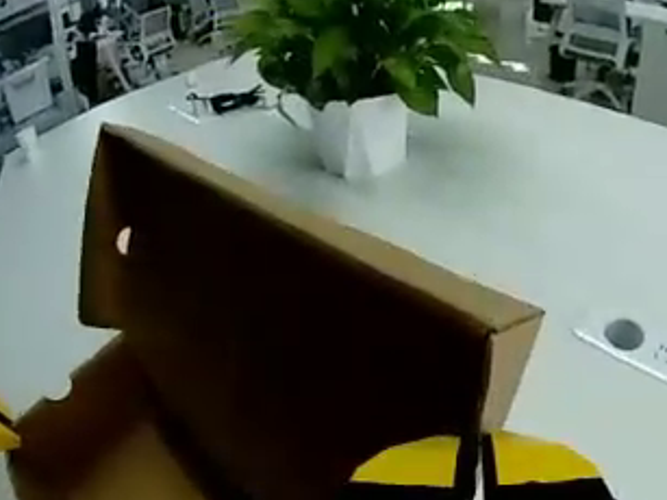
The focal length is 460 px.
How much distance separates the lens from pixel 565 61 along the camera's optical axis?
295.9 centimetres

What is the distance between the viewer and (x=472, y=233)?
527 millimetres

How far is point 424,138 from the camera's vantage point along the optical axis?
2.526 feet

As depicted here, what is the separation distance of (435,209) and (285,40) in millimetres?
309

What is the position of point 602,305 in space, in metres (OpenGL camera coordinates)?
(0.262, -0.058, -0.394)

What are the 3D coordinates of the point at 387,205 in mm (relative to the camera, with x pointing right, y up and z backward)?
(72, 59, -609)

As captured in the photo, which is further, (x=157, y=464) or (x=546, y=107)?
(x=546, y=107)

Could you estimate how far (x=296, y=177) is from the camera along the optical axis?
0.718m

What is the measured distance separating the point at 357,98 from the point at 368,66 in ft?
0.157

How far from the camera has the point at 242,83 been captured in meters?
1.224

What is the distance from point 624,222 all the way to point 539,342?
0.798 ft

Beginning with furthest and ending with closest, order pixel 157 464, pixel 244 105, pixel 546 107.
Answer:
pixel 244 105 > pixel 546 107 > pixel 157 464

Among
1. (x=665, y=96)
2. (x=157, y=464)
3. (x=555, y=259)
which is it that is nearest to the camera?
(x=157, y=464)

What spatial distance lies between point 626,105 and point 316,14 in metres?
2.945

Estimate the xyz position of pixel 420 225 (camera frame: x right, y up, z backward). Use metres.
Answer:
(0.107, 0.031, -0.557)

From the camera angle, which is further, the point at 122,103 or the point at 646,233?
the point at 122,103

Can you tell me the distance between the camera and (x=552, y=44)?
293.5 cm

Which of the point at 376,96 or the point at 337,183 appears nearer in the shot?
the point at 376,96

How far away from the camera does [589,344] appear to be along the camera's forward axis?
0.363 meters

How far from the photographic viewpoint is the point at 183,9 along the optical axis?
18.966 ft

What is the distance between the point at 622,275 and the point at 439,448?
1.409ft

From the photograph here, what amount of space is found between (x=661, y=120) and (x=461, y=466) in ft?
10.395

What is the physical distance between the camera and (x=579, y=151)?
65.8 cm
